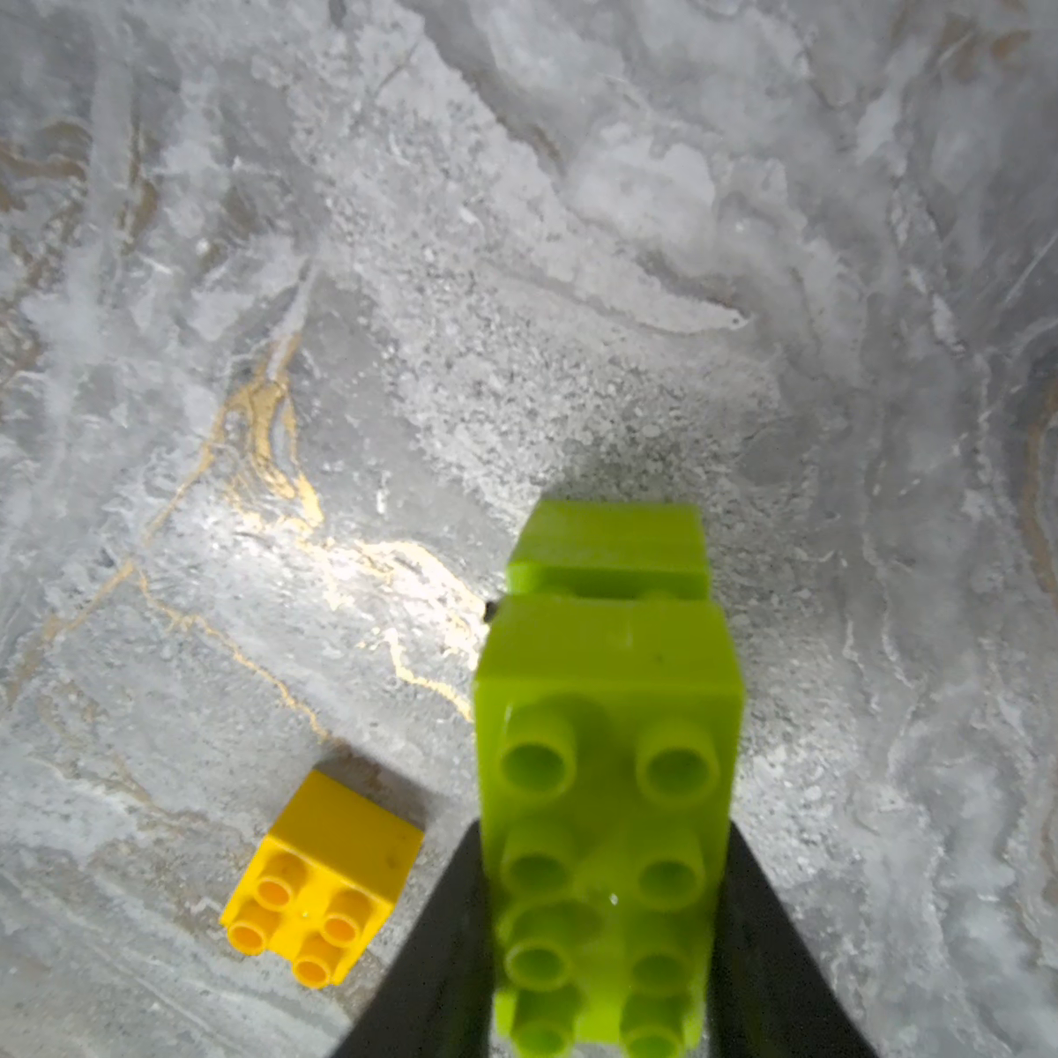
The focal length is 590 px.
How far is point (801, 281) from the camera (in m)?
0.10
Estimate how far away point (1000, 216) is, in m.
0.10
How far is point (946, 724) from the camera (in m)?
0.13
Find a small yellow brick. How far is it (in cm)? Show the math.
Location: (321, 879)
Endpoints: (258, 849), (385, 921)
Size in pixels = √((385 - 258)² + (921 - 849)²) = 146 px
Real size ≈ 3.1 cm
Distance from the camera = focal length × real size / size in pixels = 590 × 3.1 / 146 = 12.5 cm
